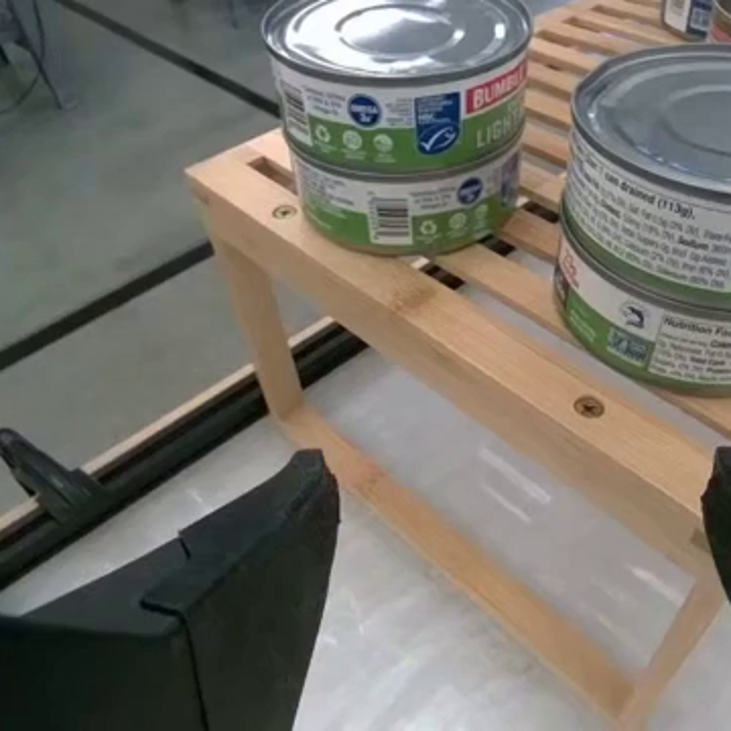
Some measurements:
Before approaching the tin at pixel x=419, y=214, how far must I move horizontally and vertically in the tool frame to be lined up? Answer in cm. 2.4 centimetres left, then 3.1 centimetres up
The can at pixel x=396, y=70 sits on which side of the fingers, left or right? Left
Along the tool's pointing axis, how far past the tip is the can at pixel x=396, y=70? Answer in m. About 0.107 metres
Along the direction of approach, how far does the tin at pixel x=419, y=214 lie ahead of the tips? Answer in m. About 0.123 metres
